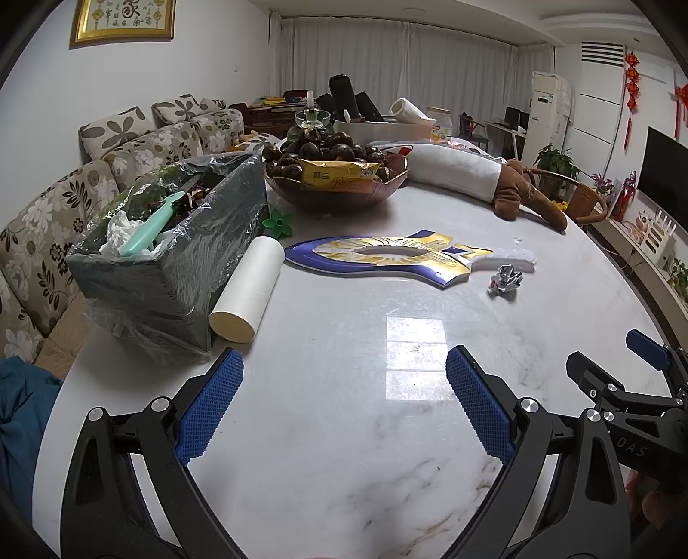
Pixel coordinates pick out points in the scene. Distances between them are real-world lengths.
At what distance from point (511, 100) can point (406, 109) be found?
4.84 m

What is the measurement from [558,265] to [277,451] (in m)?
0.42

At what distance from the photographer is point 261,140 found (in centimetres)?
203.7

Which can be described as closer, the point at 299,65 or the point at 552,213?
the point at 552,213

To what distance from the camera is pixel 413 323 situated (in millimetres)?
223

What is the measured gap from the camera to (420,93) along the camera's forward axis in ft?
11.61

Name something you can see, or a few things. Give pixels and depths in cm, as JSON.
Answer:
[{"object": "crumpled silver foil ball", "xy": [505, 278], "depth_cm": 24.9}, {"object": "white marble table", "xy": [344, 430], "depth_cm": 15.2}, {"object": "white paper roll", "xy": [247, 288], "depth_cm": 20.1}, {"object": "green plastic flower", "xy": [277, 222], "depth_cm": 31.5}]

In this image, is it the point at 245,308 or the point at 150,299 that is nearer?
the point at 150,299

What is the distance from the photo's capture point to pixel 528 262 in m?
0.28

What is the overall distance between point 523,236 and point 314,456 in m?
0.41

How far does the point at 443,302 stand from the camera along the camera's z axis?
24.3cm

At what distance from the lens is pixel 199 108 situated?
1.59 meters

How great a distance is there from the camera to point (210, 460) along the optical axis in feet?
0.41

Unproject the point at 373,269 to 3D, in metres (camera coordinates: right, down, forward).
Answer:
(0.028, -0.010, 0.269)

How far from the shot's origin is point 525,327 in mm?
215

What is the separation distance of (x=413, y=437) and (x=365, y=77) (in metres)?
4.81

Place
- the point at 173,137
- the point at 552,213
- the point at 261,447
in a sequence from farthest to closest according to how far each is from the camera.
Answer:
the point at 173,137 > the point at 552,213 > the point at 261,447

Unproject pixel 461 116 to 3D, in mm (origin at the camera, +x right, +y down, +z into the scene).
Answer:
(1808, -2534, 3267)
